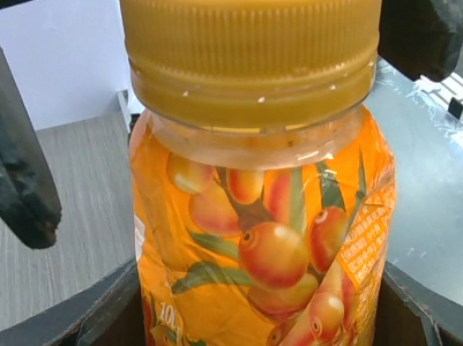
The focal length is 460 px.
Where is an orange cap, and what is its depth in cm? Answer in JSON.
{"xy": [251, 24], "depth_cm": 5.7}
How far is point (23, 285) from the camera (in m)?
0.522
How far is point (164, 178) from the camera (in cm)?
7.4
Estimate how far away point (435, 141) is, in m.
0.698
